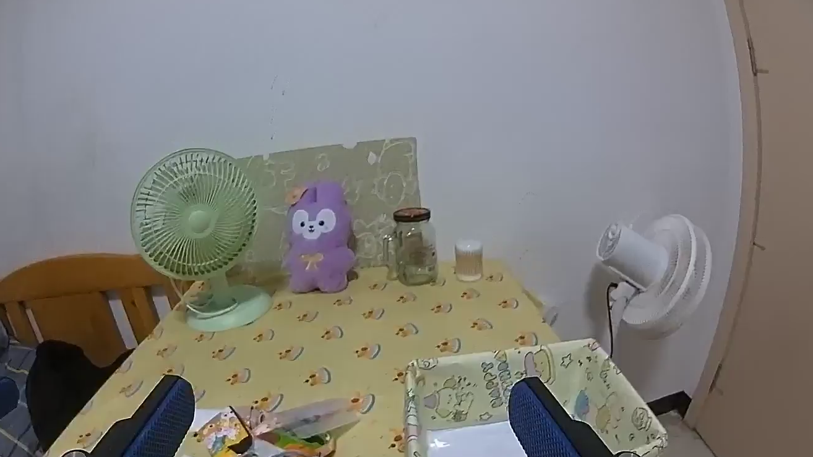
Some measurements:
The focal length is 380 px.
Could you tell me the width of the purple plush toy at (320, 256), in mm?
119mm, roughly.

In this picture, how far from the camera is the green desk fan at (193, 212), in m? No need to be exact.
Around 0.54m.

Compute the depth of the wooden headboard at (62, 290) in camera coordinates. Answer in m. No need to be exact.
Looks like 0.89m.

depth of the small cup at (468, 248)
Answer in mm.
707mm from the camera.

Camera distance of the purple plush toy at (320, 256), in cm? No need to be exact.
It's about 74cm away.

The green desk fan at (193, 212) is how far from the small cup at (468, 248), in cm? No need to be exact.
Best guess: 50cm.

